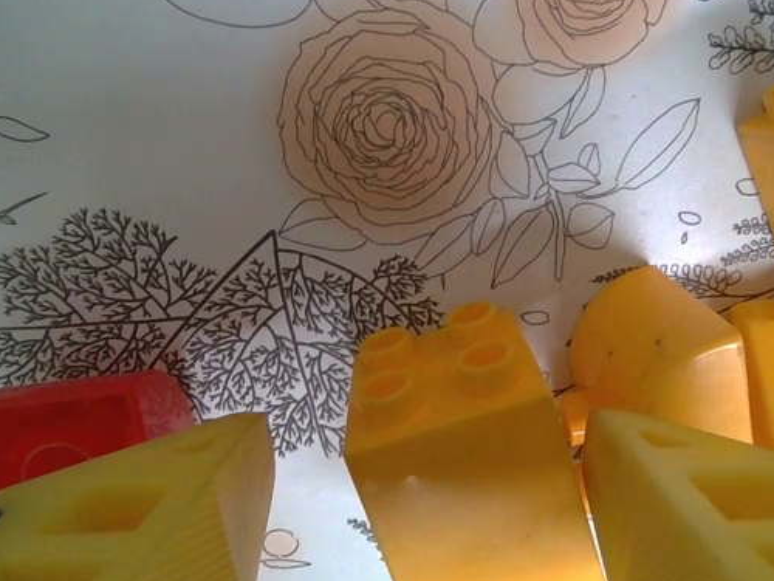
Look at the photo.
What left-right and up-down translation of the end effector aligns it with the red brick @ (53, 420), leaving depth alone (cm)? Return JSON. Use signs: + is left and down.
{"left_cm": 5.8, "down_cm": -0.4}

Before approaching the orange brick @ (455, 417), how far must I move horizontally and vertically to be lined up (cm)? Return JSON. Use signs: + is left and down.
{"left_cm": -0.3, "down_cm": -0.8}

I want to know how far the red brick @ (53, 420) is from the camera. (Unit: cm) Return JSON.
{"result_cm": 9.2}

